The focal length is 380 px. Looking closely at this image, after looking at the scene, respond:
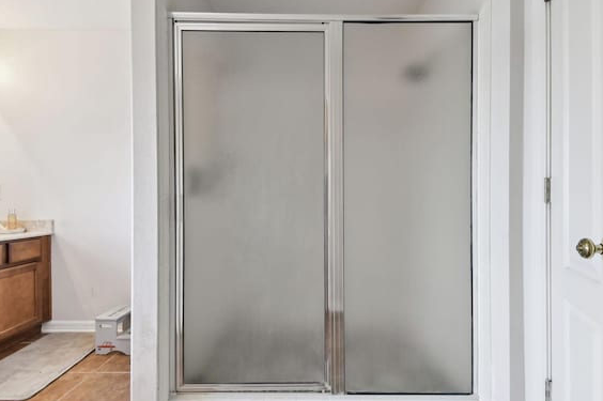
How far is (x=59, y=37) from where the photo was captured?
3216 mm

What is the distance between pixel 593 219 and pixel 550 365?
24.3 inches

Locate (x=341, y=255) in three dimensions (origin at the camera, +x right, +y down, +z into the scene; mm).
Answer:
(202, 274, 1901)

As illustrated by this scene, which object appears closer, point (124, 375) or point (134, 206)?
point (134, 206)

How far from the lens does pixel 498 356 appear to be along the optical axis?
65.4 inches

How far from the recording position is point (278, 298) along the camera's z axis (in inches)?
75.4

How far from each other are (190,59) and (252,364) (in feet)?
5.11

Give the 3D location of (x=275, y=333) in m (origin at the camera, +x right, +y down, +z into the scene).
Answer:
(-0.13, 0.67, 1.92)

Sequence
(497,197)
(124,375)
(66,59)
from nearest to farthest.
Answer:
(497,197) < (124,375) < (66,59)

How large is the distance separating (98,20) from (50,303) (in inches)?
94.1

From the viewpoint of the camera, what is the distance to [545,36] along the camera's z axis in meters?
1.42

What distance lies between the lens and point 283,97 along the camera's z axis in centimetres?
190

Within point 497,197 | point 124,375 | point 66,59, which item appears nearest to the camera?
point 497,197

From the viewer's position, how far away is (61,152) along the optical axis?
10.6 feet

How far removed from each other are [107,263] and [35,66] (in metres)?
1.77

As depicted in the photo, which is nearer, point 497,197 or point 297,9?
point 497,197

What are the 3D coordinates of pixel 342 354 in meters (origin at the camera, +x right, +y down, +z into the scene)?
(0.21, 0.78, 1.91)

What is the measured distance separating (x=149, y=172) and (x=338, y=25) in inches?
45.7

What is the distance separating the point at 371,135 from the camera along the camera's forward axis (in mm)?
1896

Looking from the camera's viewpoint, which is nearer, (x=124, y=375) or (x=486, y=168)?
(x=486, y=168)

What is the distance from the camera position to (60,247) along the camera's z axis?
10.7 feet

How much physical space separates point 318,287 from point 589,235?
1146 millimetres

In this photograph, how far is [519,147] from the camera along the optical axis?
61.7 inches
